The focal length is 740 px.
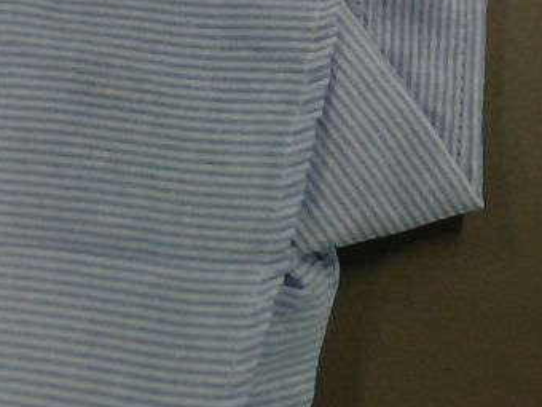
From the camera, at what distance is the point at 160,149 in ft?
0.613

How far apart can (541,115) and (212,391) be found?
0.361ft

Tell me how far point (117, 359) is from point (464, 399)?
0.287 ft

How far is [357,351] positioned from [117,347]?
0.060 meters

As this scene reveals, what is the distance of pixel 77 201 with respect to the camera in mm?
187

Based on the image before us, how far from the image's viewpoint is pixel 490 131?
0.193 meters

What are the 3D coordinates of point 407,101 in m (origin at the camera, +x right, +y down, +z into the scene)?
(0.034, -0.025, 0.181)

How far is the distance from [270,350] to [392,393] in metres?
0.035

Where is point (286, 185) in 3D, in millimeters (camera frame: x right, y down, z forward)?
(4, -4, 180)

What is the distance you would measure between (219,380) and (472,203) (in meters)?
0.075

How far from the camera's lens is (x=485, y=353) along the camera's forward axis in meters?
0.192

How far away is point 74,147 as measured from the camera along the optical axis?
18.8 cm

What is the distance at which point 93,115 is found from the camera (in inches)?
7.43

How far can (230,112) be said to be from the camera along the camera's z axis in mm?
185

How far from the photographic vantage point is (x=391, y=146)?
18.1 centimetres

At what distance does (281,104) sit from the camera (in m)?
0.182

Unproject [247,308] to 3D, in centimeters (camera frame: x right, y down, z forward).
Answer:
(-0.5, 2.5, 17.9)

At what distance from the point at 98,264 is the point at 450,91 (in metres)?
0.099
